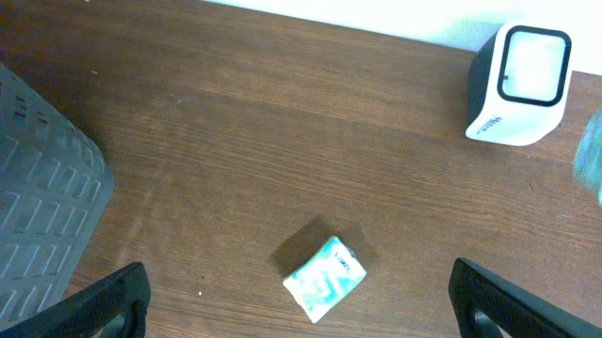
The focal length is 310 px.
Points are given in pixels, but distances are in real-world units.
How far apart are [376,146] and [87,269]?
36.9 centimetres

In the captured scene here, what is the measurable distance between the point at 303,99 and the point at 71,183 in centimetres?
27.6

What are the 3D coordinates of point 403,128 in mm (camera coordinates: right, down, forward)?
(136, -55, 406)

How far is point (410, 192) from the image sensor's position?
38.0 cm

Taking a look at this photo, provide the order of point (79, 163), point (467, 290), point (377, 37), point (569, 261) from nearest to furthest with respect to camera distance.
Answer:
1. point (467, 290)
2. point (79, 163)
3. point (569, 261)
4. point (377, 37)

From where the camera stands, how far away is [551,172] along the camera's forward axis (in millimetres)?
395

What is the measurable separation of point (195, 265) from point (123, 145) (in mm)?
178

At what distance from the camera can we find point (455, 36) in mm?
429

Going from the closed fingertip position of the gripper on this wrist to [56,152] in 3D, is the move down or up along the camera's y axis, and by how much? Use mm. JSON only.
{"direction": "up", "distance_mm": 48}

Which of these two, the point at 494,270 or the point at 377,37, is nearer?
the point at 494,270

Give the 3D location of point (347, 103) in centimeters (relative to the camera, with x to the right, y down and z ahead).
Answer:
(6.2, -8.9, 41.3)

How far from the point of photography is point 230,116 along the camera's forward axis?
1.315 ft

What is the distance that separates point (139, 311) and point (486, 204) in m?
0.40

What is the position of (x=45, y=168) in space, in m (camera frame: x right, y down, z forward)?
(-0.208, -0.001, 0.245)

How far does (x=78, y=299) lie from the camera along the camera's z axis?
0.07 metres

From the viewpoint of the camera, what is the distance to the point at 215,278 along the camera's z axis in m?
0.34

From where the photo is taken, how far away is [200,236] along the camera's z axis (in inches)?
13.92

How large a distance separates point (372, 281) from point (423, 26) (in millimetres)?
349

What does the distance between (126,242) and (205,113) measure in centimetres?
18.3

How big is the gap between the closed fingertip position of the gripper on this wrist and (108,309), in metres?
0.05

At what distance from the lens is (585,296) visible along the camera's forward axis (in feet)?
1.15

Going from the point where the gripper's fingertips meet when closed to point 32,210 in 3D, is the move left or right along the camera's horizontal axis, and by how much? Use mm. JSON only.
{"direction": "left", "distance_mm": 215}

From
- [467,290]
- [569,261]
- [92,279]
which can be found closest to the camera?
[467,290]

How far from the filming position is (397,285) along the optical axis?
346mm

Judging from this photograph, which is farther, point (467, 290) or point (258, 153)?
point (258, 153)

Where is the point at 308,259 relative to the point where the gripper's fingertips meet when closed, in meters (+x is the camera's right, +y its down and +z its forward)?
(0.008, 0.070, 0.256)

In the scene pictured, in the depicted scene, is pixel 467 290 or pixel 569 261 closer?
pixel 467 290
